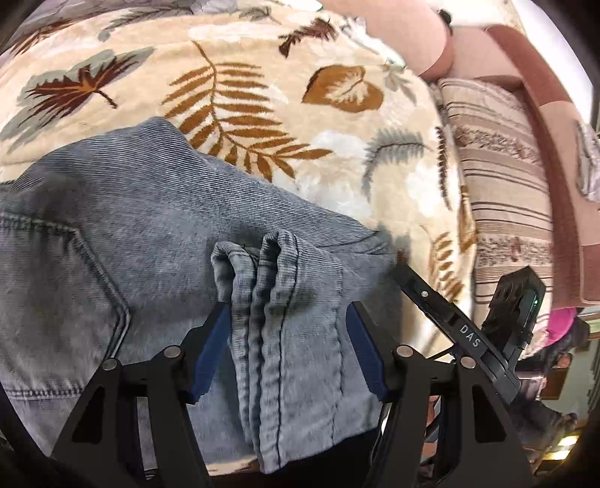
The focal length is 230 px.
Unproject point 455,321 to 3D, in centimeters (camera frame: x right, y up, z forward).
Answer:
(13.1, -5.9, 13.9)

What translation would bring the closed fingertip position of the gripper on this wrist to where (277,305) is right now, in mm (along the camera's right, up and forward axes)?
(-6, 1, 1)

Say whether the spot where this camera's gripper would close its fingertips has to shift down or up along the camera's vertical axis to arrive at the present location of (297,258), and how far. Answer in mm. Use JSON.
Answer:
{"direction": "up", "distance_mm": 27}

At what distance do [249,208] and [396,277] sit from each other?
0.476ft

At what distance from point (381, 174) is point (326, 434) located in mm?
281

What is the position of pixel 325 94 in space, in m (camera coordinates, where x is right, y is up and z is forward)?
(0.045, 0.185, 0.234)

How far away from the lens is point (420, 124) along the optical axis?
13.78 inches

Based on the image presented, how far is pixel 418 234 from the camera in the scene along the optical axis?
280 mm

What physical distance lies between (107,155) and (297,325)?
0.161 m

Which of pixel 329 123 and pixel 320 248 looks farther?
pixel 329 123

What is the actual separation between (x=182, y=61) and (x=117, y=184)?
15.0 cm

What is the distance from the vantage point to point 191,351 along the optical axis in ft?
0.246

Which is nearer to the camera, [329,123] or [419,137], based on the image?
[329,123]

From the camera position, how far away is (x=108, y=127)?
0.119 m

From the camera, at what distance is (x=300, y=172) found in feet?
0.640

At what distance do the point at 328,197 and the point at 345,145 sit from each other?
7.5 centimetres

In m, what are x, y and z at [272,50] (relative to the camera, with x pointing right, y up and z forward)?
(-0.019, 0.236, 0.203)

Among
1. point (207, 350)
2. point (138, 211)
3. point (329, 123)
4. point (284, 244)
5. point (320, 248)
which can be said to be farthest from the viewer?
point (329, 123)

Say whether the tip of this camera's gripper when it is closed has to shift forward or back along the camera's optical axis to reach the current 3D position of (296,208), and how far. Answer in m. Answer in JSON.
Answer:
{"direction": "forward", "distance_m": 0.034}

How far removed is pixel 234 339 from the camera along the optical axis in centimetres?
12.1

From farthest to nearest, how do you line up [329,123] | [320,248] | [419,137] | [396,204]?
[419,137] > [396,204] > [329,123] > [320,248]

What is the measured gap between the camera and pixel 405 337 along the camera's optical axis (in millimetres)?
239

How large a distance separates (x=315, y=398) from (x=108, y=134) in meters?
0.228

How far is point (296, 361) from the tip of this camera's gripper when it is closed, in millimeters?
39

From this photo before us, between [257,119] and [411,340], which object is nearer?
[257,119]

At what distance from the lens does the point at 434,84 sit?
443mm

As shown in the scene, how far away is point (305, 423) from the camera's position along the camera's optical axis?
131 millimetres
